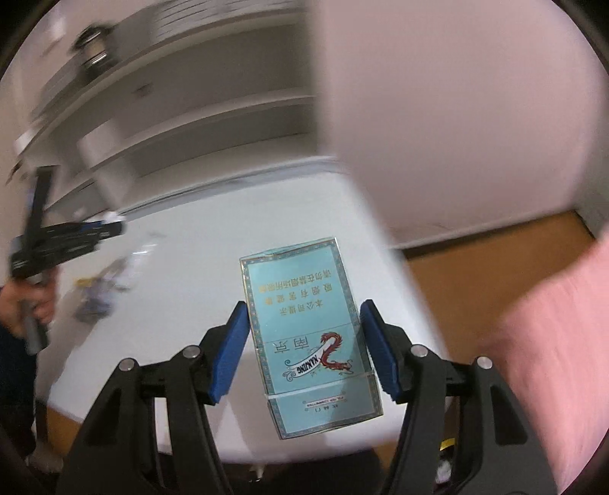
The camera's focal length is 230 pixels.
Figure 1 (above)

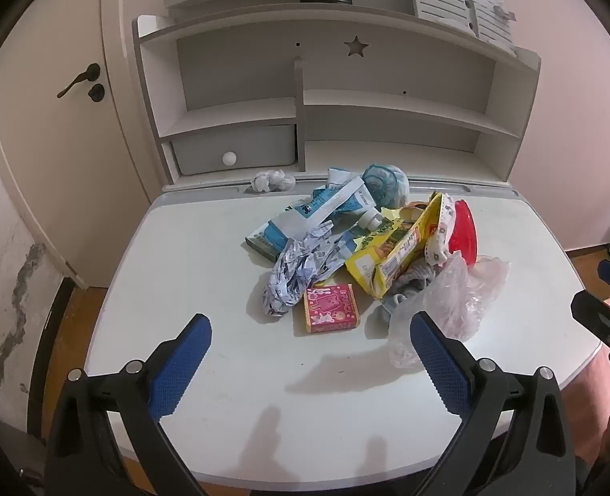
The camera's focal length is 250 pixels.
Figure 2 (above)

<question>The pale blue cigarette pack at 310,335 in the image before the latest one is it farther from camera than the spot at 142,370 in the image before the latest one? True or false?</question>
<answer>True.</answer>
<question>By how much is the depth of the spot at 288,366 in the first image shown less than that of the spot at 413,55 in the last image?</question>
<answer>0.260 m.</answer>
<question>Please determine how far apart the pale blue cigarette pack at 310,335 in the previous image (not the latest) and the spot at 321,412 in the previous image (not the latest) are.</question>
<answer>0.042 m.</answer>
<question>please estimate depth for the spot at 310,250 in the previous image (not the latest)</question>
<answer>0.123 m.</answer>
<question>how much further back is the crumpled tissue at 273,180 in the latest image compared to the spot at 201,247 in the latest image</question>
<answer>0.067 m.</answer>
